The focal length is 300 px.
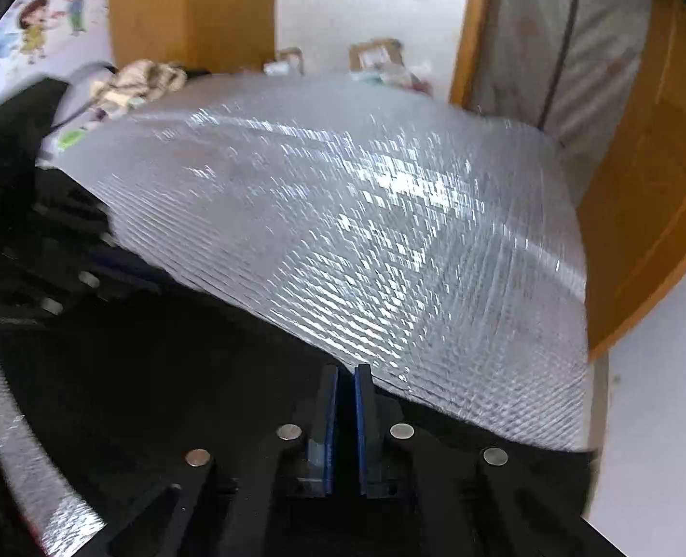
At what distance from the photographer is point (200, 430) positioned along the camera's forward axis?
135 millimetres

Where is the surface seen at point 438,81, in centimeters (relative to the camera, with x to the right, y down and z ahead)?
(40.5, -86.6, 104.1)

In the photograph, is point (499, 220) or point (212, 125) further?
point (212, 125)

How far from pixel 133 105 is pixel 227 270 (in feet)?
3.438

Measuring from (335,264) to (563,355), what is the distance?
0.189 metres

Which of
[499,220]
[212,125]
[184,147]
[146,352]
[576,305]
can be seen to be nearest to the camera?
[146,352]

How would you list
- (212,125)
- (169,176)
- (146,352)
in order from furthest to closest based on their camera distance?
1. (212,125)
2. (169,176)
3. (146,352)

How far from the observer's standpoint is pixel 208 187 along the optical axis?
288 millimetres

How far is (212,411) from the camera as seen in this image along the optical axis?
5.62 inches

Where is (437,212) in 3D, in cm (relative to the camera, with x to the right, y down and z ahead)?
(8.9, -6.3, 26.6)

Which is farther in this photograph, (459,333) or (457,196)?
(457,196)

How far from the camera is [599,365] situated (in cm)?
78.4

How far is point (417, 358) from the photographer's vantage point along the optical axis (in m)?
0.174

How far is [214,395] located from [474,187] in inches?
12.59

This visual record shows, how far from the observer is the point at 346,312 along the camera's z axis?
19.3cm

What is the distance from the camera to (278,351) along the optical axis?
172 millimetres

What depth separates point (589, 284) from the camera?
0.824 meters

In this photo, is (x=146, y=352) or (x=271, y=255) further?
(x=271, y=255)

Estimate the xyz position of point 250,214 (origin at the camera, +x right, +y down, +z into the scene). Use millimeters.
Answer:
(-83, -58, 256)

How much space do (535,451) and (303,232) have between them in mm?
233

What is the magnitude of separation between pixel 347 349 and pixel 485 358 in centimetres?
9.1

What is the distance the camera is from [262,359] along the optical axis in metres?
0.168

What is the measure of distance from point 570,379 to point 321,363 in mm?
181
